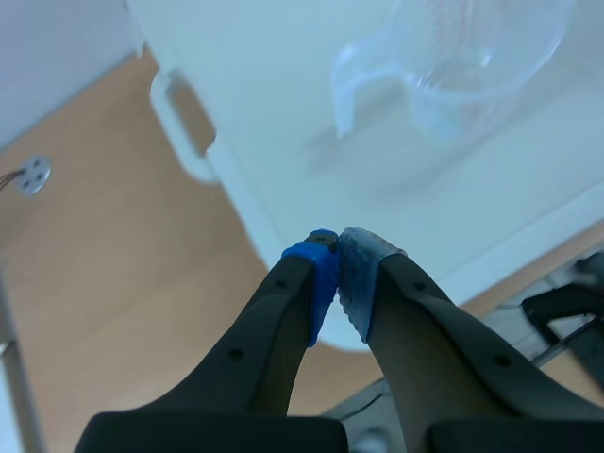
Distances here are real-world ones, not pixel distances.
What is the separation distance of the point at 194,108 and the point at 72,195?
0.407 metres

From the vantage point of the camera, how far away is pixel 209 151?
0.334 m

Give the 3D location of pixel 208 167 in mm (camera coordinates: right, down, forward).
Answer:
(-87, -60, 334)

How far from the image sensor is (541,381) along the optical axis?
0.061 m

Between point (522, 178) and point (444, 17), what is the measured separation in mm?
163

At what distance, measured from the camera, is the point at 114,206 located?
0.607m

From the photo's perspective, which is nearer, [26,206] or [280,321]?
[280,321]

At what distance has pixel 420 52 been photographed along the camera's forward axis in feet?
1.045

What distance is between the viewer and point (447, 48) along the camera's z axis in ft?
1.031

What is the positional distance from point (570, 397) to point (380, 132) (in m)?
0.270

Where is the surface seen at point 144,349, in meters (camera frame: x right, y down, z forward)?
(-0.229, 0.166, 0.528)

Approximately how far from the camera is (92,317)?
0.561m

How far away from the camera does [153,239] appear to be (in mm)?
574

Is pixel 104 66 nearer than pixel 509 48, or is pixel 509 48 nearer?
pixel 509 48

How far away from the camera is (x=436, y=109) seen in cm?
29.3

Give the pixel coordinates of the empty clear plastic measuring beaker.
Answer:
(462, 66)

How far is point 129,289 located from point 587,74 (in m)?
0.593

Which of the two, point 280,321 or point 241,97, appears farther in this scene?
point 241,97

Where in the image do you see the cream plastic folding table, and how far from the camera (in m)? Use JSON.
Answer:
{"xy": [284, 113], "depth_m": 0.332}
